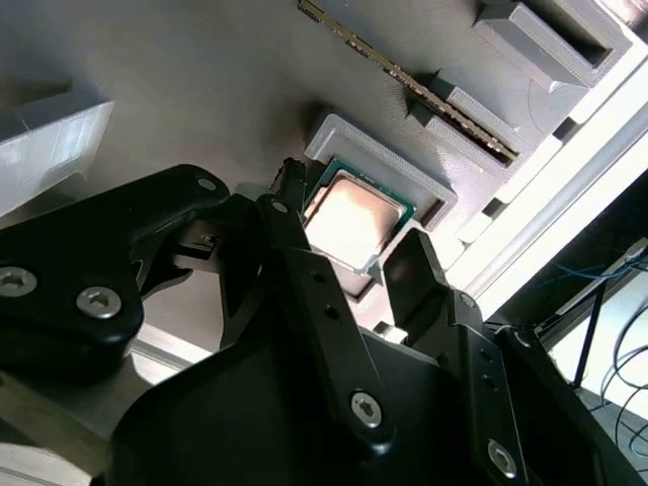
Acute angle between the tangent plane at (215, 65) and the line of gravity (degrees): 90
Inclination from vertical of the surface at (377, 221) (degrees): 89
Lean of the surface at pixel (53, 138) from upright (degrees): 0
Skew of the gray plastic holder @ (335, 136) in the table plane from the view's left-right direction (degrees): 32
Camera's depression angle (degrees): 60
